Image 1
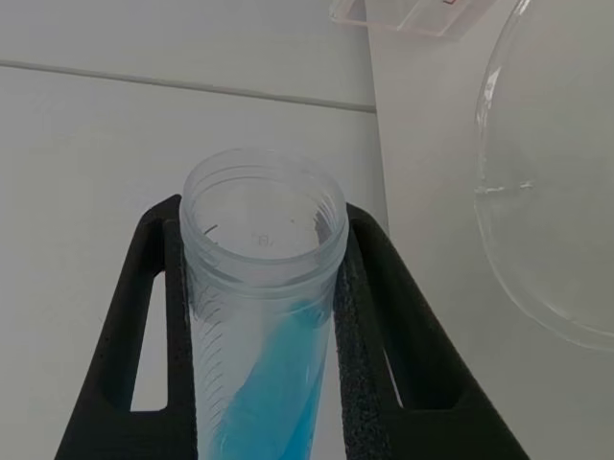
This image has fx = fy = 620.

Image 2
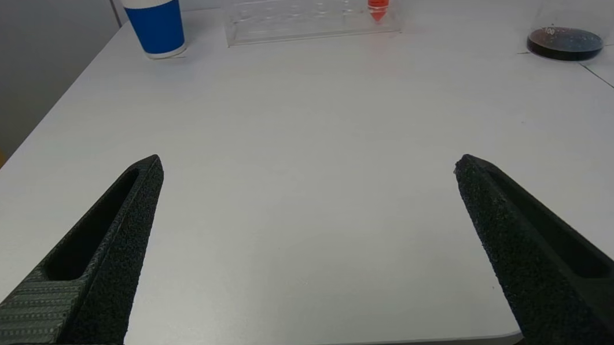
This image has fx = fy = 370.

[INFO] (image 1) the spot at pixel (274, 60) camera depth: 44.4 centimetres
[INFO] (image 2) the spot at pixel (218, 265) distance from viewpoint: 24.7 centimetres
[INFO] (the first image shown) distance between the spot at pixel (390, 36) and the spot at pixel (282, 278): 35.3 centimetres
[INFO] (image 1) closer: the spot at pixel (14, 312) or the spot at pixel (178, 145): the spot at pixel (14, 312)
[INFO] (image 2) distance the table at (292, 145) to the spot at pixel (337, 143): 4.1 centimetres
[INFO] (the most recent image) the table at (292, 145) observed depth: 34.4 centimetres
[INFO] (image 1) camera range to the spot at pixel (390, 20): 33.8 centimetres
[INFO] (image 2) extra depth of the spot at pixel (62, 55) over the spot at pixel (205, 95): 30.3 centimetres
